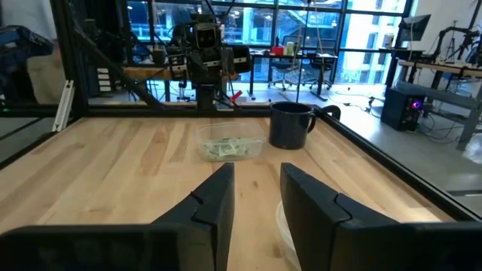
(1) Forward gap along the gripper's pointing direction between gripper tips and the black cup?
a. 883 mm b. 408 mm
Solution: b
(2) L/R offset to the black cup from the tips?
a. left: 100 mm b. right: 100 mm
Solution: b
